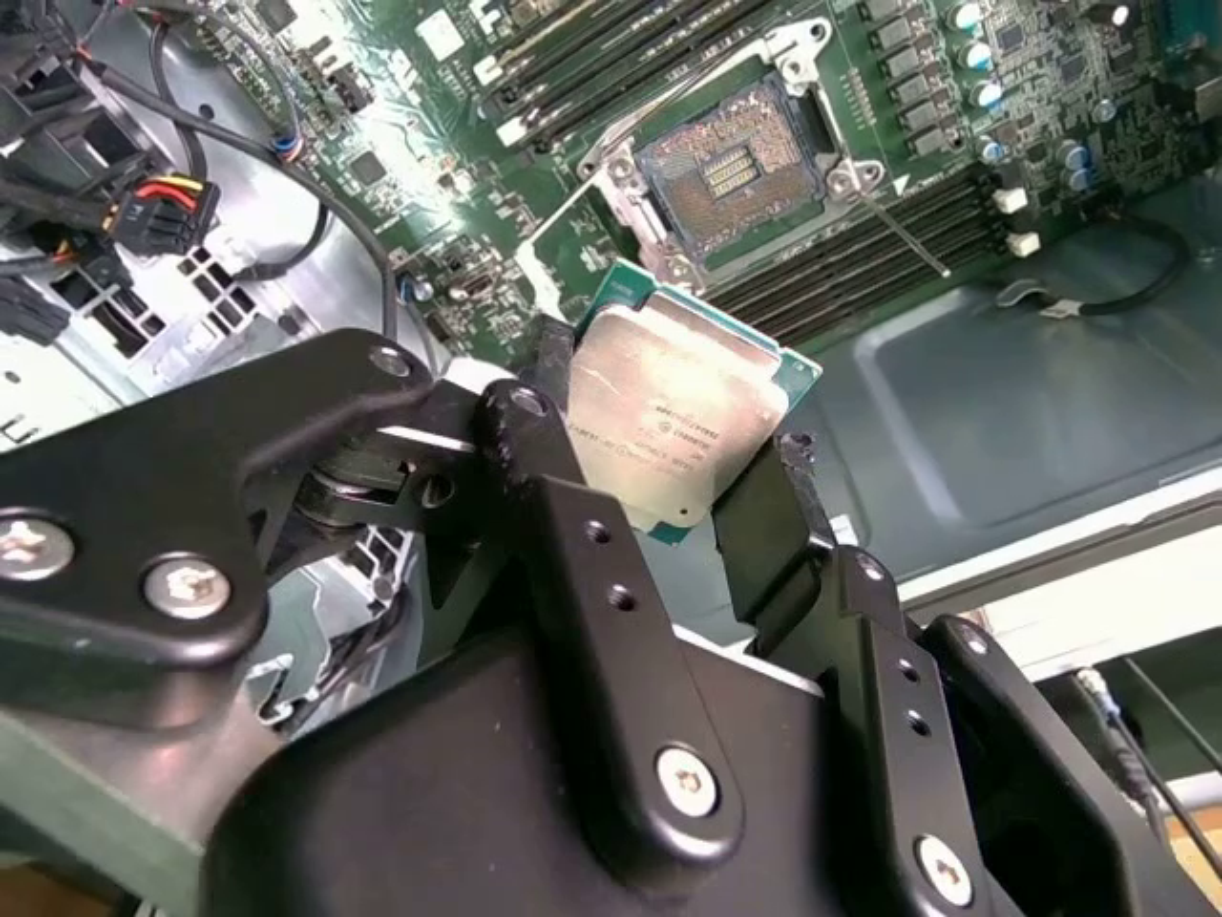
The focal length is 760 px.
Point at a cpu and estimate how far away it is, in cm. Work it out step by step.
Pixel: (680, 411)
Edge pixels: (573, 354), (748, 460)
Size in the image = √((748 − 573)² + (460 − 354)²) = 205 px
Actual size ≈ 4.1 cm
Depth = focal length × actual size / size in the image = 760 × 4.1 / 205 = 15.2 cm
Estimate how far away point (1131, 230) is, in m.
0.284
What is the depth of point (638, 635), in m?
0.075
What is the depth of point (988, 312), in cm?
30.3
